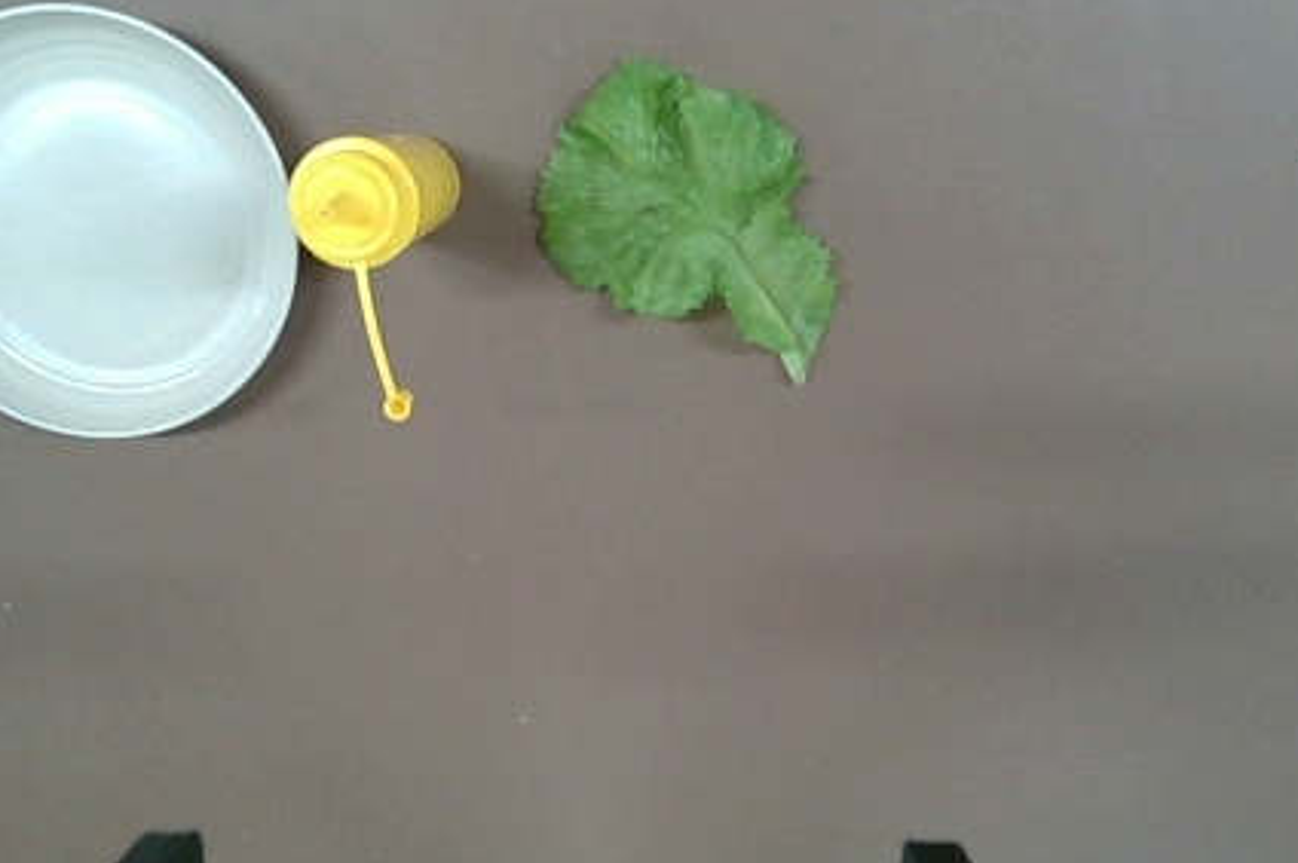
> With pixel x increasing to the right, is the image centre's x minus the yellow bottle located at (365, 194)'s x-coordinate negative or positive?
positive
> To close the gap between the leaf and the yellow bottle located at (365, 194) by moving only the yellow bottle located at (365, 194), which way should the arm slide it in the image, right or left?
right
